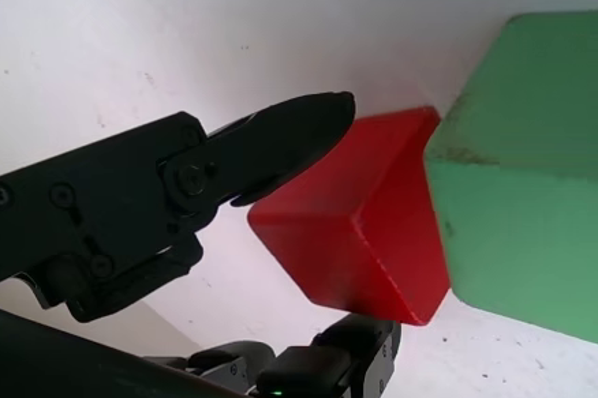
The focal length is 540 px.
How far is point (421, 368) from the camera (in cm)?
30.9
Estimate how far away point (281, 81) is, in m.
0.185
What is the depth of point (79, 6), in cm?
22.7
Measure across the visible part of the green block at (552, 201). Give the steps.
Actual size ~ 6.5 cm
Edges: (552, 14), (552, 329)
Size in pixels = 329 - 14 = 315 px
